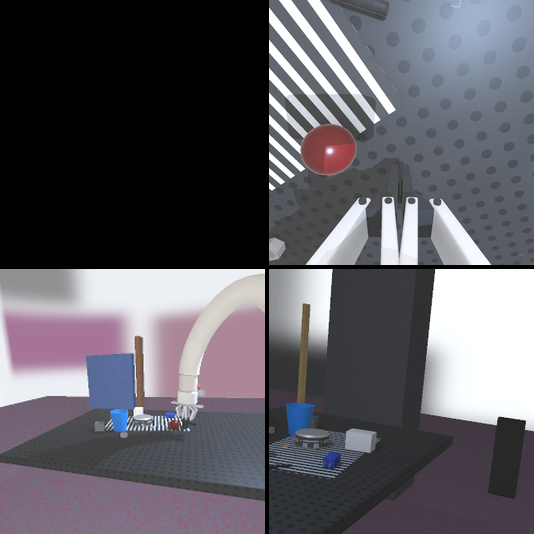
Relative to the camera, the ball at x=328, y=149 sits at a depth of 11.2 centimetres.
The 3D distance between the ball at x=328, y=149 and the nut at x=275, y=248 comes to 21.2 centimetres.
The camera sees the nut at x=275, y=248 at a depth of 21.1 centimetres.
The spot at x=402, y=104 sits 13.7 centimetres from the camera.
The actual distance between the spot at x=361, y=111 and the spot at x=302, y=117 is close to 5.6 centimetres.
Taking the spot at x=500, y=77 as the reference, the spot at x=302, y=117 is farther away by 2.0 centimetres.
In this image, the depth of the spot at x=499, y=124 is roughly 13.9 centimetres.
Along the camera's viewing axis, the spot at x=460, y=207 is 18.0 centimetres out.
